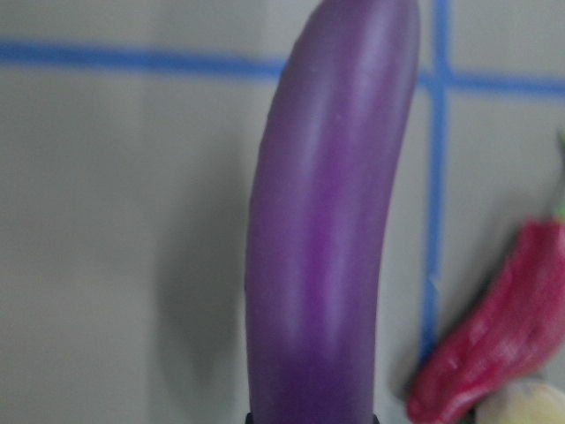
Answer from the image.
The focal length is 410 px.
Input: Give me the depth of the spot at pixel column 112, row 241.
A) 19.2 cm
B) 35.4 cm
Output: A)
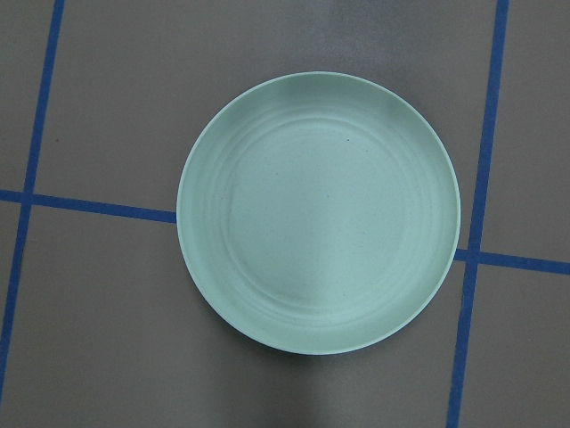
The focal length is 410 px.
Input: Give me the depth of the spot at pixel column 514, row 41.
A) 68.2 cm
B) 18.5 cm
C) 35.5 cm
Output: C)
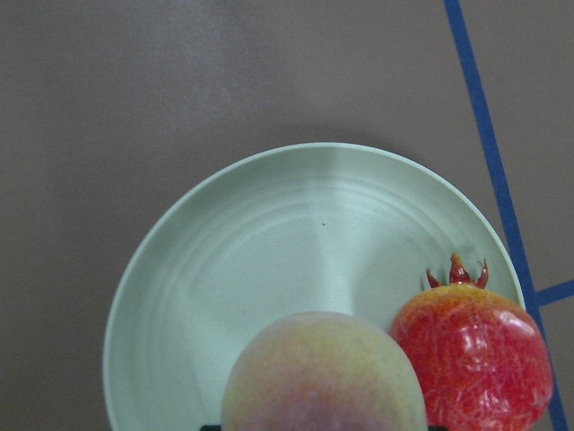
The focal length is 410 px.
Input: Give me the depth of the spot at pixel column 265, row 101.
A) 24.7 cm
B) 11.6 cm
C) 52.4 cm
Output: A)
